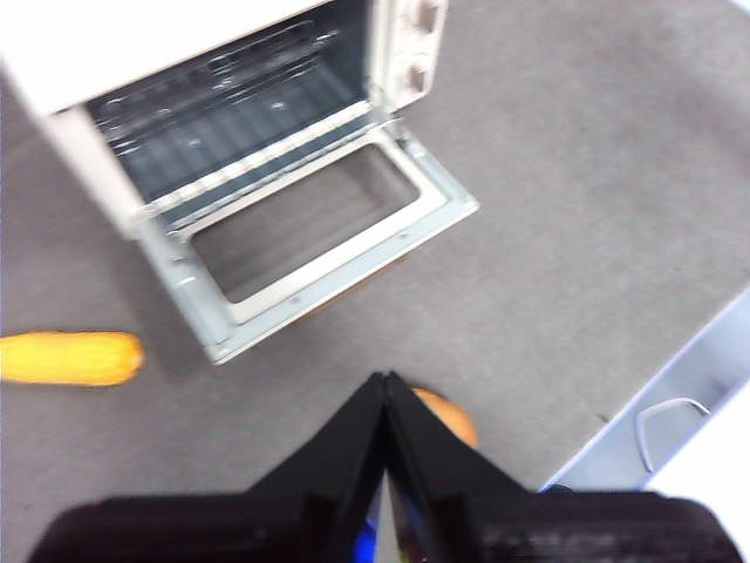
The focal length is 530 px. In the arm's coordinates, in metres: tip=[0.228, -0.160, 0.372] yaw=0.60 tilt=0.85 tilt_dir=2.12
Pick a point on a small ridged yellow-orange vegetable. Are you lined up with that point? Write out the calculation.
Small ridged yellow-orange vegetable: pixel (59, 358)
Where the gripper would land if lowered vertically: (360, 526)
Offset right in the picture: about -0.255 m
Offset up in the picture: about 0.126 m
Picture right, in the arm's axes = (cos(yaw), sin(yaw)) = (cos(0.60), sin(0.60)) = (0.825, 0.565)
Picture up, in the arm's axes = (-sin(yaw), cos(yaw)) = (-0.565, 0.825)
Move = offset right * picture right + offset up * picture up = -0.255 * (0.825, 0.565) + 0.126 * (-0.565, 0.825) = (-0.282, -0.040) m
New position = tip + move = (0.228, -0.160) + (-0.282, -0.040) = (-0.054, -0.200) m
Distance to move = sqrt((-0.282)^2 + (-0.040)^2) = 0.285 m
Lined up (within 0.02 m)? 0.285 >= 0.02, so no
